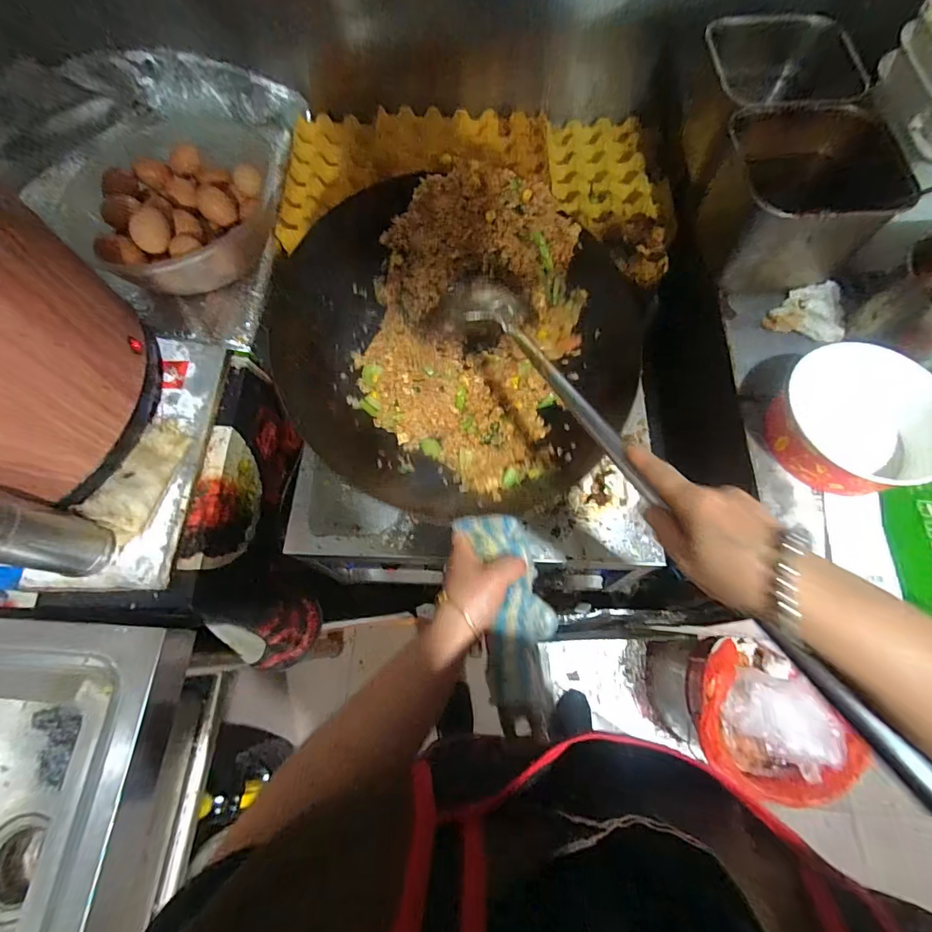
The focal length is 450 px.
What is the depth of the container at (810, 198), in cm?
55.3
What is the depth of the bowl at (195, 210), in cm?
65.3
